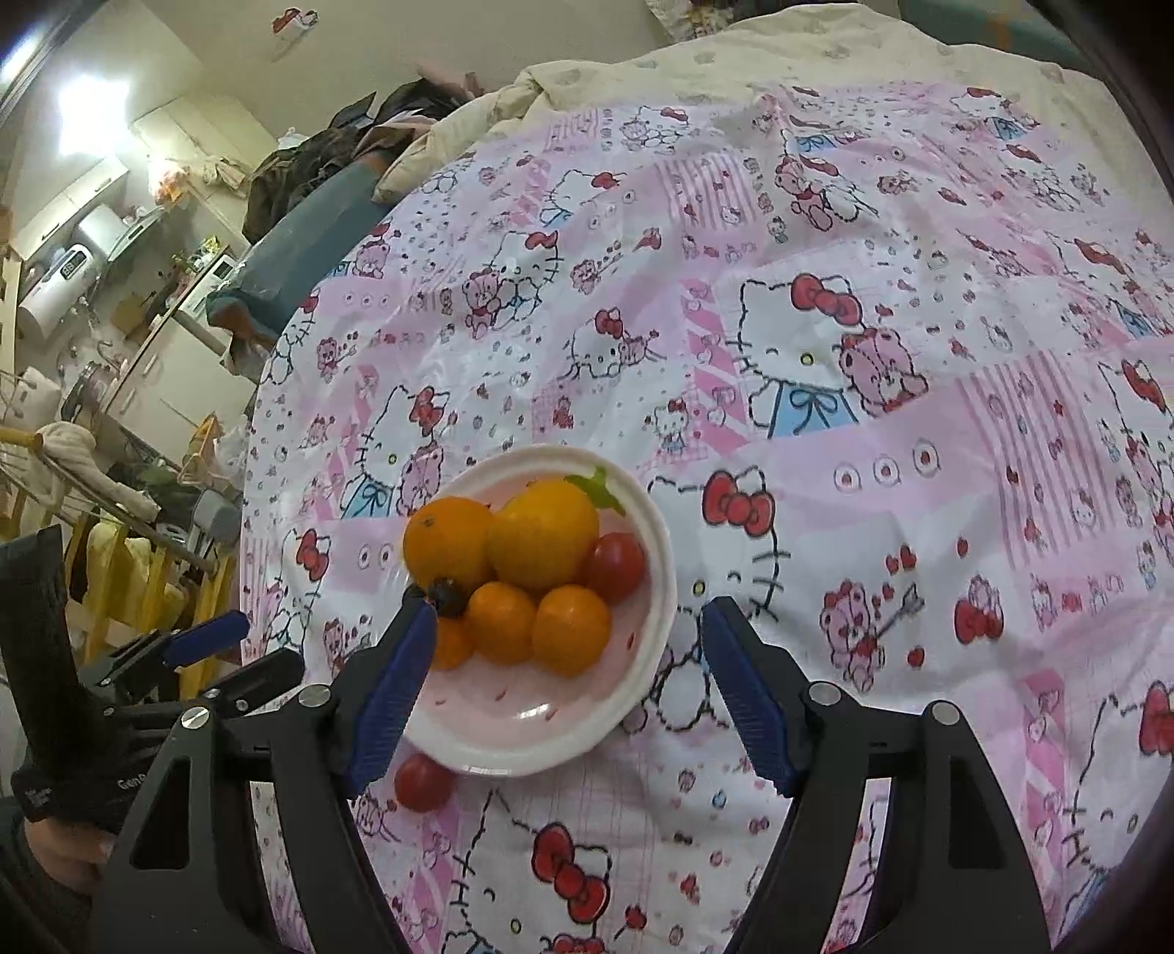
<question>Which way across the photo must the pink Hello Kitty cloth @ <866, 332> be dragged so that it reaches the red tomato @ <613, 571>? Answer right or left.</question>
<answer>left</answer>
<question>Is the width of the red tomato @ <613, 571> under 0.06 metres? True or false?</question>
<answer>true</answer>
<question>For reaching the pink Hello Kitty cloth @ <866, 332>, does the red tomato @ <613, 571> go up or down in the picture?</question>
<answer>up</answer>
